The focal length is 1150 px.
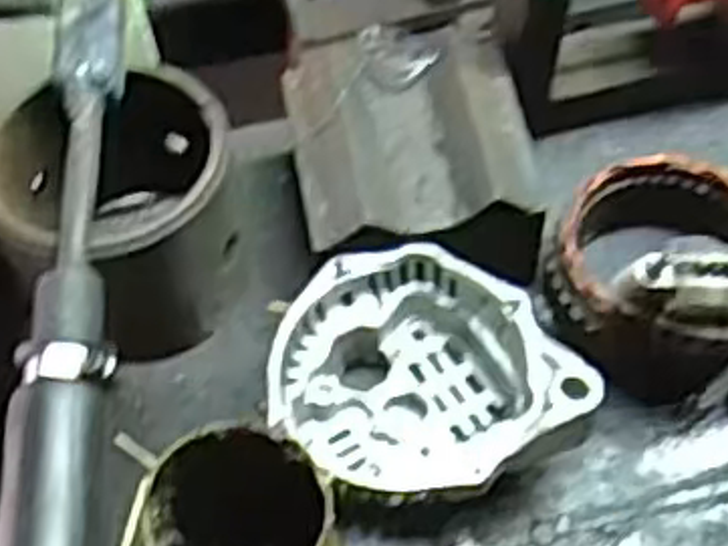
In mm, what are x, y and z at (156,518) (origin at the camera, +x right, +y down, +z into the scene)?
(-84, 100, 478)

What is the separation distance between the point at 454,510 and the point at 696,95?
0.309m

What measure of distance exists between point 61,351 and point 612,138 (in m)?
0.442

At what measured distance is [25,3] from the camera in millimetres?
440

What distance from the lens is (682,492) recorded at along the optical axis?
0.578 m

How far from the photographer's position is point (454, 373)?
23.79 inches

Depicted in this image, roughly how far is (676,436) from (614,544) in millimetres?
70

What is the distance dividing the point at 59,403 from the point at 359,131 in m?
0.286

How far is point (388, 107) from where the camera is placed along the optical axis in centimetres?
61.0

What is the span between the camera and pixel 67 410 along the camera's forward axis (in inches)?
13.55

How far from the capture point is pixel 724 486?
0.578 m

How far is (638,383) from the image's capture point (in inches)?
23.73

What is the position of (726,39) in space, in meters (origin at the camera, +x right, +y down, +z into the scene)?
(0.214, -0.138, 0.666)

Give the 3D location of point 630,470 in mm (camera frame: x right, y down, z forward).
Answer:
(136, 101, 584)

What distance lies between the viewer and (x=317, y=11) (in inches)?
37.09

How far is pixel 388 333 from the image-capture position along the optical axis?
1.996ft
